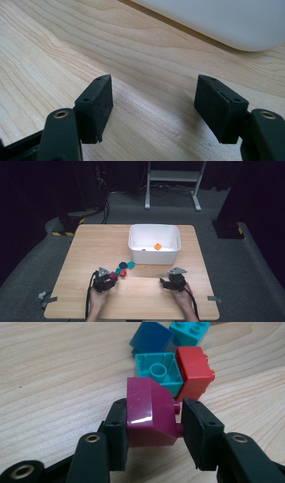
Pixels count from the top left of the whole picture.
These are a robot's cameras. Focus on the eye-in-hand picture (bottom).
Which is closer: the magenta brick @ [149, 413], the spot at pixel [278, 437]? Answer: The magenta brick @ [149, 413].
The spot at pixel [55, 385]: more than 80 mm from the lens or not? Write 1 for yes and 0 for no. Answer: 1
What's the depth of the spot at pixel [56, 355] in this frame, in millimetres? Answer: 152 mm.
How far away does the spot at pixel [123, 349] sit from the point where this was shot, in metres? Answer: 0.164 m.
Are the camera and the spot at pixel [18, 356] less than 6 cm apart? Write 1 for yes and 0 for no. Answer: 0
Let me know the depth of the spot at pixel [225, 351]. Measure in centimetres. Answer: 17.6 cm.
